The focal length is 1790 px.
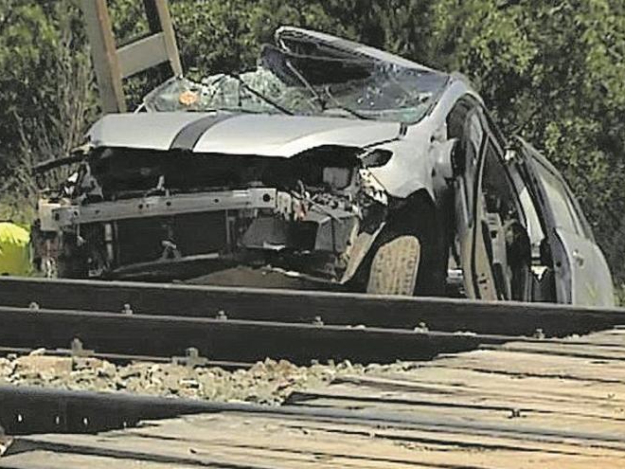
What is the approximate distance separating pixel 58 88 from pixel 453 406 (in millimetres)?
17010

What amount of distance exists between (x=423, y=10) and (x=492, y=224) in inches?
381

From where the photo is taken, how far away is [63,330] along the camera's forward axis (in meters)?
9.57

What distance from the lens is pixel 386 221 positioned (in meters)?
11.2

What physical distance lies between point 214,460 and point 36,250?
7395 millimetres

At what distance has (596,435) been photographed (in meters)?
4.79

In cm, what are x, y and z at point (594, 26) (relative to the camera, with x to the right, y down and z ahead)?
(359, -265, 2290)

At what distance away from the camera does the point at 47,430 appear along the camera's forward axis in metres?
6.17

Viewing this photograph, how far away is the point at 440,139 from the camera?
11.7 meters

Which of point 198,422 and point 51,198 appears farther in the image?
point 51,198

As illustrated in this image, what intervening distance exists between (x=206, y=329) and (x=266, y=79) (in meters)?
3.60

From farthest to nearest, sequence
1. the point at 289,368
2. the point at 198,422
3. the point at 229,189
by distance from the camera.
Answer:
the point at 229,189
the point at 289,368
the point at 198,422

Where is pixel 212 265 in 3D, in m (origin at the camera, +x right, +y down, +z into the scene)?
(-0.61, 0.19, 10.87)

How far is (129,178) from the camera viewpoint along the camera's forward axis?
1100 cm

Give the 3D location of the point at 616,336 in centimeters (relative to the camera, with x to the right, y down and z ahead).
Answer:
(127, 43, 750)

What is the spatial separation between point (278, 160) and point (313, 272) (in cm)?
70

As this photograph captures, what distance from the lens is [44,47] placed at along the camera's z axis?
22.2 metres

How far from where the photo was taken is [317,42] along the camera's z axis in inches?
489

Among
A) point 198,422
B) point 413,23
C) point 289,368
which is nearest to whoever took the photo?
point 198,422

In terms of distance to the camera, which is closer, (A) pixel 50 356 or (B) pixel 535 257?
(A) pixel 50 356

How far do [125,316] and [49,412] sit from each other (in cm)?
318

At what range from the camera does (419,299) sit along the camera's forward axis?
933 cm

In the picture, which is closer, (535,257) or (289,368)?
(289,368)
